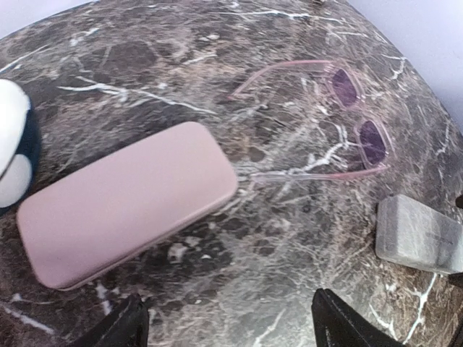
L/R of the grey case at pixel [417, 238] w.r.t. gripper = right
the pink case at pixel [114, 207] left or right of hand = left
measured depth of the pink case at pixel [114, 207] = 15.3 centimeters
range to the grey case at pixel [417, 238] = 19.4 centimeters
